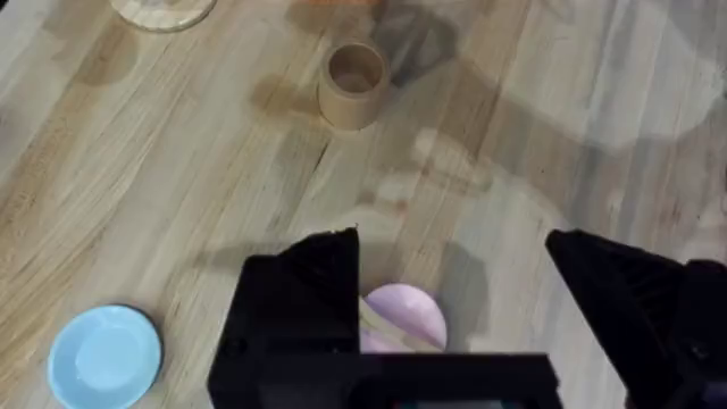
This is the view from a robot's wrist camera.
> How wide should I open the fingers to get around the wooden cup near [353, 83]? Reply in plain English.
Measured across, the wooden cup near [353, 83] comes to 5.3cm.
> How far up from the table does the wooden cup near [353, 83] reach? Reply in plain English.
The wooden cup near [353, 83] stands 5.8cm high.
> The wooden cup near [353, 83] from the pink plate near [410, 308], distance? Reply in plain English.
A straight line from the wooden cup near [353, 83] to the pink plate near [410, 308] would be 20.1cm long.
